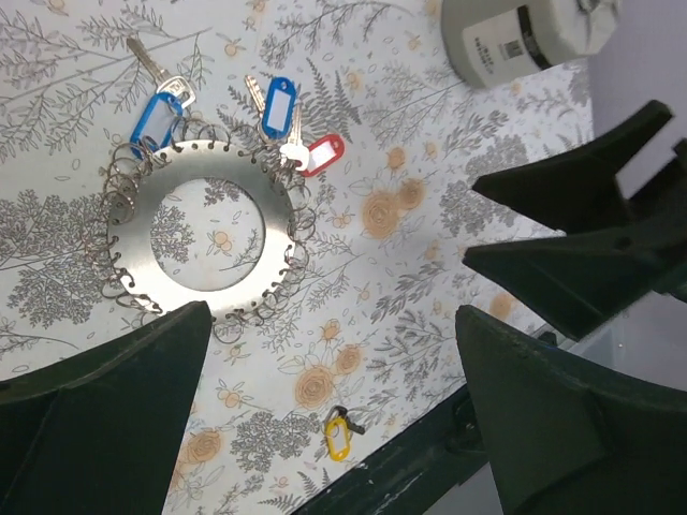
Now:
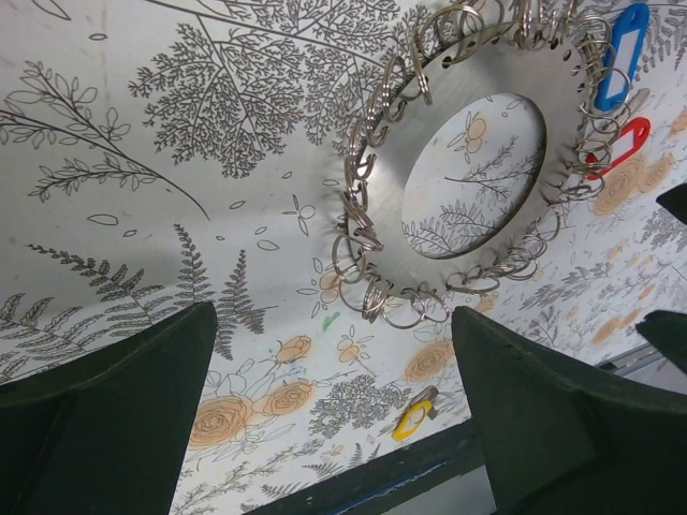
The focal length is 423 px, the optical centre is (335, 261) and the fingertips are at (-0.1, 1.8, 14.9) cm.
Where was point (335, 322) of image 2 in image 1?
[203, 381]
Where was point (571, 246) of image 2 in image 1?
[377, 265]
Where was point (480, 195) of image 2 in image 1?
[256, 268]
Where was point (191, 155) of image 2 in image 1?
[52, 321]
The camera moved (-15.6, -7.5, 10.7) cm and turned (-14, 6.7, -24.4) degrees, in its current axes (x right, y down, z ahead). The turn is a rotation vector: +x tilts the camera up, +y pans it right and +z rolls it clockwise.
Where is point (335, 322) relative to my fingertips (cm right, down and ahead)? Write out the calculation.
In image 1: (203, 381)
Lens distortion: small
Corrected for the turn = (203, 381) rotated by (14, -6.7, 24.4) degrees = (134, 204)
Disparity in x = 134 − 335 = -201 px
Pixels from centre = 134 − 335 = -201 px
Depth = (focal length × move right − pixels from centre × move ahead) ÷ disparity = (423 × (-15.6) − (-201) × 10.7) ÷ (-201) = (-6598.8 − (-2150.7)) ÷ (-201) = -4448.1 ÷ (-201) = 22.1 cm
Right of the camera = (x − centre x) × depth ÷ focal length = (335 − 335) × 22.1 ÷ 423 = 0.0 cm
Down from the camera = (y − centre y) × depth ÷ focal length = (322 − 261) × 22.1 ÷ 423 = 3.2 cm
Offset = (right, down, depth) − fingertips = (0.0, 3.2, 22.1) − (-0.1, 1.8, 14.9) = (0.1, 1.4, 7.2) cm
Is that point where the fingertips would close? no
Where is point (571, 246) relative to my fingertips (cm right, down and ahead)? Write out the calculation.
In image 1: (377, 265)
Lens distortion: small
Corrected for the turn = (377, 265) rotated by (14, -6.7, 24.4) degrees = (346, 170)
Disparity in x = 346 − 571 = -225 px
Pixels from centre = 346 − 335 = 11 px
Depth = (focal length × move right − pixels from centre × move ahead) ÷ disparity = (423 × (-15.6) − 11 × 10.7) ÷ (-225) = (-6598.8 − 117.7) ÷ (-225) = -6716.5 ÷ (-225) = 29.9 cm
Right of the camera ≈ 16.9 cm
Down from the camera ≈ -1.1 cm
Offset = (right, down, depth) − fingertips = (16.9, -1.1, 29.9) − (-0.1, 1.8, 14.9) = (17.0, -2.9, 15.0) cm
Is that point where the fingertips would close? no
